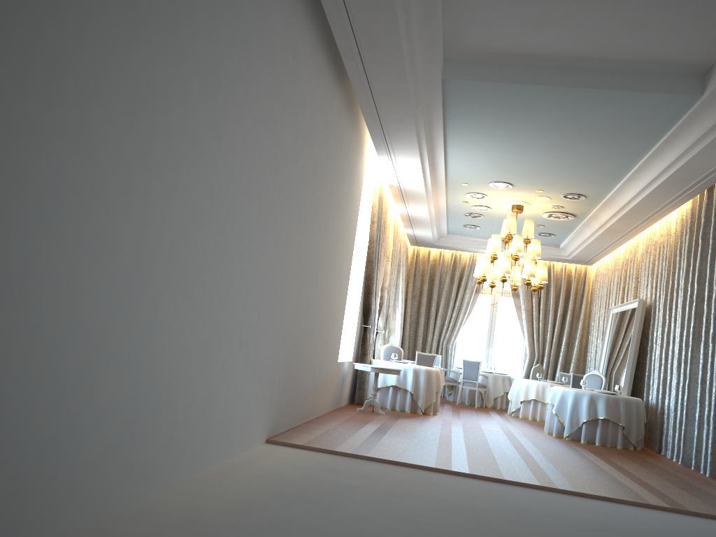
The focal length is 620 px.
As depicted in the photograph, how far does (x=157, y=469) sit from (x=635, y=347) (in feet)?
31.8

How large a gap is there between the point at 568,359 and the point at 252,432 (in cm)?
1290

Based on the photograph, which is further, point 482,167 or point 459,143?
point 482,167

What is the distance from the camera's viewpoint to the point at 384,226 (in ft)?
39.8

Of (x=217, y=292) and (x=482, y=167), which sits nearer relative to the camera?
(x=217, y=292)

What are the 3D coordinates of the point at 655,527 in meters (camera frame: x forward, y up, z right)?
(4.93, -2.06, 2.37)

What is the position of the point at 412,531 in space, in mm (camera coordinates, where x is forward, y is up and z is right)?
(3893, -1649, 345)

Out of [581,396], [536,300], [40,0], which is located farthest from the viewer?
[536,300]

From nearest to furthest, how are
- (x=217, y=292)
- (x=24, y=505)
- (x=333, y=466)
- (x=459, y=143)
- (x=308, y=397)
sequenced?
(x=24, y=505) < (x=217, y=292) < (x=333, y=466) < (x=308, y=397) < (x=459, y=143)

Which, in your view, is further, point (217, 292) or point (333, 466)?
point (333, 466)

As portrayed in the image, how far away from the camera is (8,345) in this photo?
2482 mm

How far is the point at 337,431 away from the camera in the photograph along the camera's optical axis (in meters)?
7.56

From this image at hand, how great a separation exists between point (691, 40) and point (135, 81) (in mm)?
5654

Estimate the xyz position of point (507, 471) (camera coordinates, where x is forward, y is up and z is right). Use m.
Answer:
(6.36, -2.08, 1.54)

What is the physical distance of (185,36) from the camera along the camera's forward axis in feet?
11.9

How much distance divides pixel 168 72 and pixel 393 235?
1047 cm

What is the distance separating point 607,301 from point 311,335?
9.69 meters

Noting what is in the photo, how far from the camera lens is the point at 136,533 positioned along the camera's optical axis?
3.16 m

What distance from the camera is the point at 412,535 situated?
3.79 m

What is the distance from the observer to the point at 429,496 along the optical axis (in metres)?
4.93

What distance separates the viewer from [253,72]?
4.75 meters

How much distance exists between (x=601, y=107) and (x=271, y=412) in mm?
5296

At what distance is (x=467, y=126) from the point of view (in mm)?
8789
